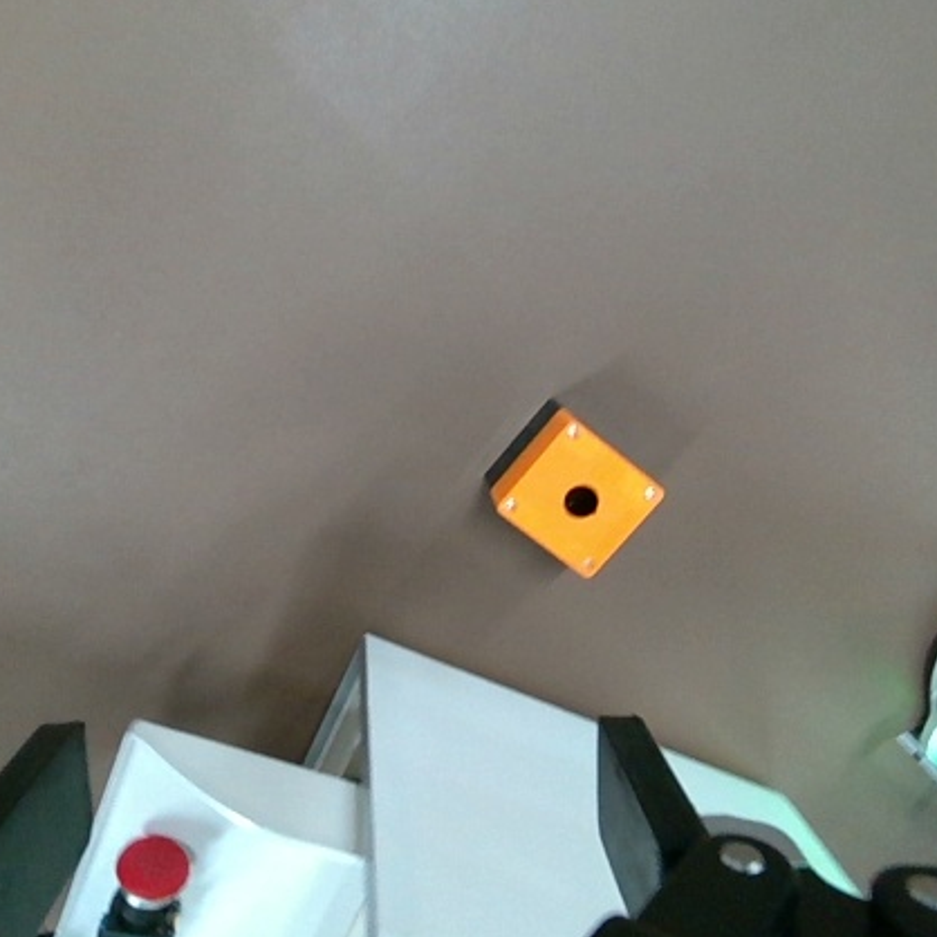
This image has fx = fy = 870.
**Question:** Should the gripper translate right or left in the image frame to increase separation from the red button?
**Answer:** Right

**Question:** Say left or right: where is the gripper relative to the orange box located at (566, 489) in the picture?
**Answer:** Left

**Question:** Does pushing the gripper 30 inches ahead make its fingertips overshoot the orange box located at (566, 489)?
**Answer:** Yes

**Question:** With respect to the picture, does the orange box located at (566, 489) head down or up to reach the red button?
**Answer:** Down

